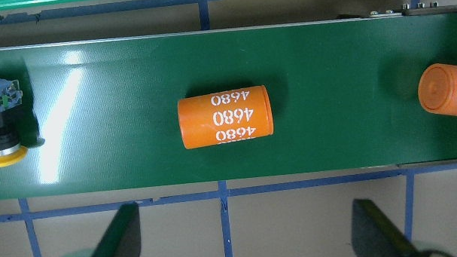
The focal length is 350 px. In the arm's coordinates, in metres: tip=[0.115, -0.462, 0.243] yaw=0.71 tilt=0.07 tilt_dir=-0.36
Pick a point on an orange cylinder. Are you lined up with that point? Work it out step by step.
Orange cylinder: at (236, 114)
Going straight down, the gripper lands at: (226, 120)
Gap right in the image: about 0.010 m
Gap up in the image: about 0.005 m
Image right, in the arm's axes = (cos(yaw), sin(yaw)) = (cos(0.71), sin(0.71)) = (0.758, 0.652)
Image up, in the arm's axes = (-sin(yaw), cos(yaw)) = (-0.652, 0.758)
Move = gap right * image right + gap up * image up = 0.010 * (0.758, 0.652) + 0.005 * (-0.652, 0.758) = (0.004, 0.010) m
New position = tip + move = (0.115, -0.462) + (0.004, 0.010) = (0.119, -0.452) m
Length of the move = sqrt(0.004^2 + 0.010^2) = 0.011 m
Lined up (within 0.02 m)? 0.011 < 0.02, so yes
